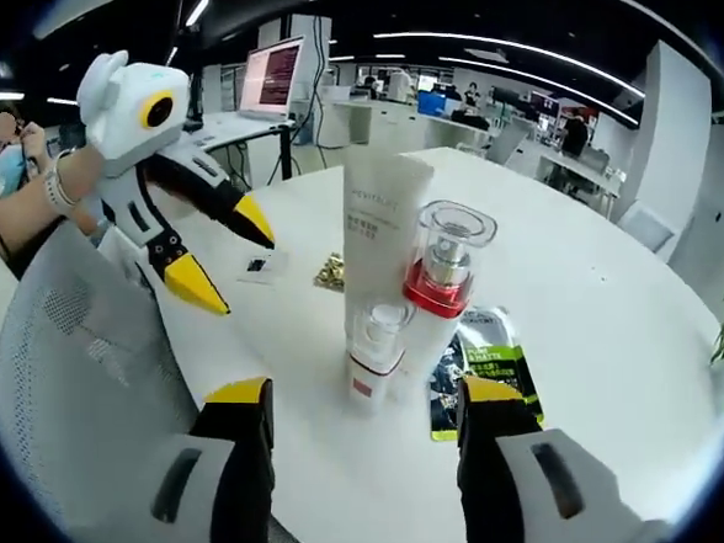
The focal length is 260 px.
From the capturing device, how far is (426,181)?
120 millimetres

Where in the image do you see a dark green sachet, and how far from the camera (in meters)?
(507, 370), 0.227 meters

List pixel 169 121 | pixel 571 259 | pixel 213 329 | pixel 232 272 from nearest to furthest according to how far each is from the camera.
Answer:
pixel 169 121 → pixel 213 329 → pixel 232 272 → pixel 571 259

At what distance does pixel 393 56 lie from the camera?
3.830m

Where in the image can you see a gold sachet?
(333, 269)

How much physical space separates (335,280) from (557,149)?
342.8 cm

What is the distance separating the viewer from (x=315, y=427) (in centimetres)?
18.6

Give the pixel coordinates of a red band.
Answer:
[436, 296]

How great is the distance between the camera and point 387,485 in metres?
0.149

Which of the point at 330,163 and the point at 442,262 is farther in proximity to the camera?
the point at 330,163

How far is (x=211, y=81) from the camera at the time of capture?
3.278 meters

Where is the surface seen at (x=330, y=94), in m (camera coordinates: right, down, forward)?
(-0.434, -2.390, 2.915)

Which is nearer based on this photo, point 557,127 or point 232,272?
point 232,272

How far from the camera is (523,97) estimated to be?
3234 millimetres

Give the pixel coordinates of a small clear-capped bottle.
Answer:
(377, 350)

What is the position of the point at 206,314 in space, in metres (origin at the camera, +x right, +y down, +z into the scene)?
(-0.184, 0.052, 0.267)

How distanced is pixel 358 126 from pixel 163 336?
3.771 m

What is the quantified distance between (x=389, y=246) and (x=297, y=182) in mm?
498

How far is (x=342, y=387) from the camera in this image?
0.218 m

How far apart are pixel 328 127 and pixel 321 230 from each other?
11.175ft

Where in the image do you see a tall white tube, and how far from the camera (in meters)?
(379,233), 0.150 meters

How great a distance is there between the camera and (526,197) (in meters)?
0.650
